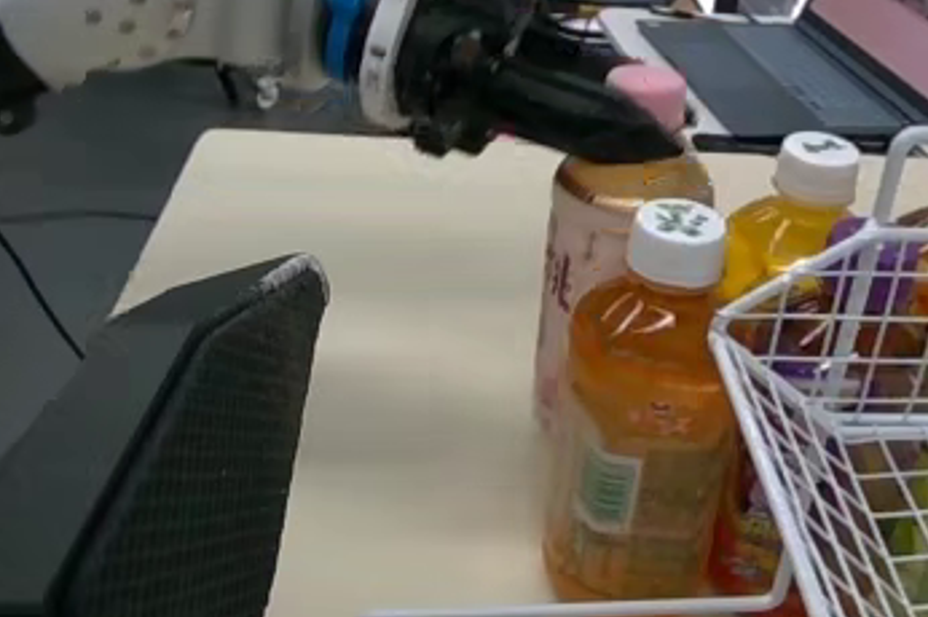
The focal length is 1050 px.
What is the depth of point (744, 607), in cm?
35.3
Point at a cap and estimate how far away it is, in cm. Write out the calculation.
Position in the image: (674, 237)
Opposite edges: (628, 245), (725, 245)
Apparent size = 725 - 628 = 97 px
Real size ≈ 3.1 cm
Depth = focal length * real size / apparent size = 1050 * 3.1 / 97 = 33.6 cm
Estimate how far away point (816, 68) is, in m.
1.240
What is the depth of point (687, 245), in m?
0.330
